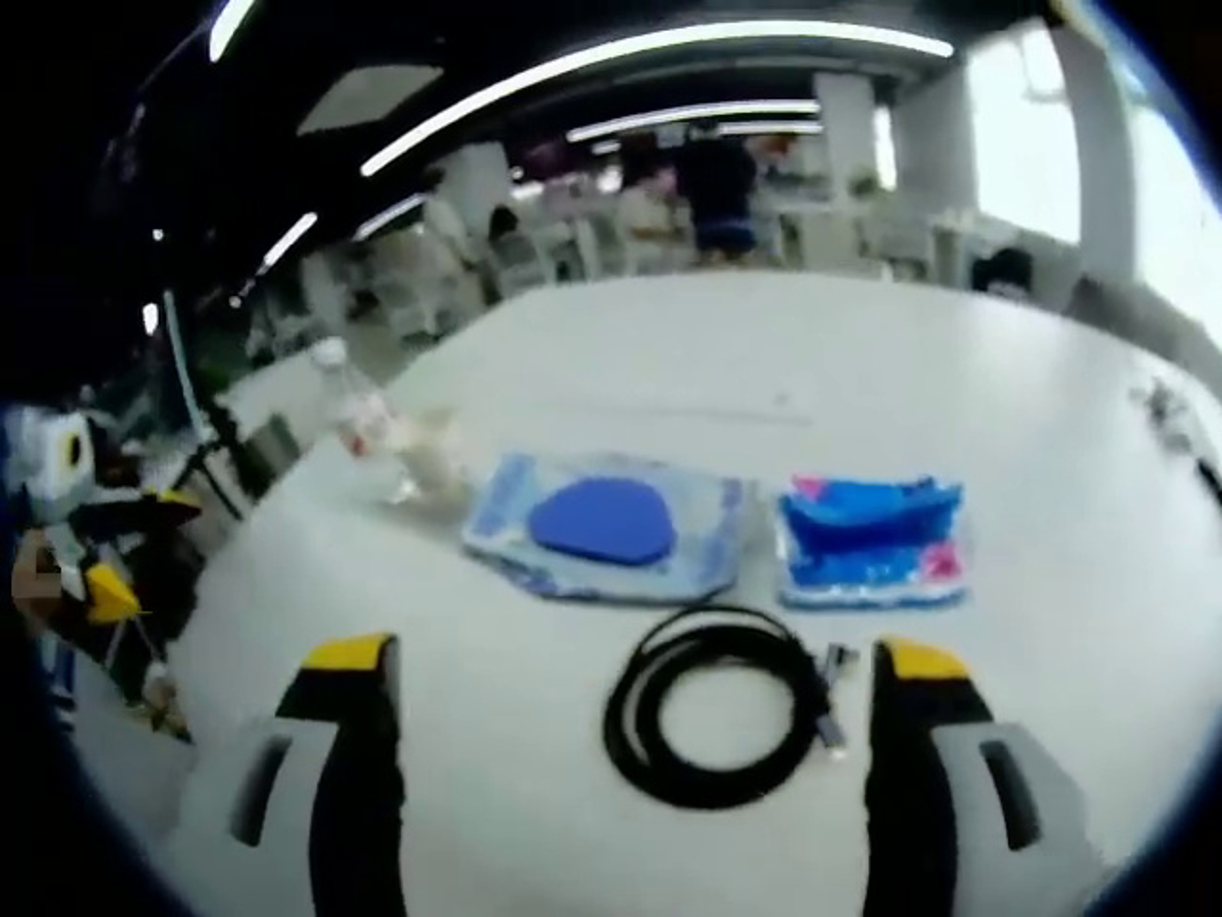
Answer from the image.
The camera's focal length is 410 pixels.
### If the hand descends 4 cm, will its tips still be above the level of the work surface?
Yes.

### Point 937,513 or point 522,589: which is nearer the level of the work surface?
point 522,589

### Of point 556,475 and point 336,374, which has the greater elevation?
point 336,374

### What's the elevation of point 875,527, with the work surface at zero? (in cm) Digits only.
2.4

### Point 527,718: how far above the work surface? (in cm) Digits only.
0.0

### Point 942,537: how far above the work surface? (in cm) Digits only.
1.7

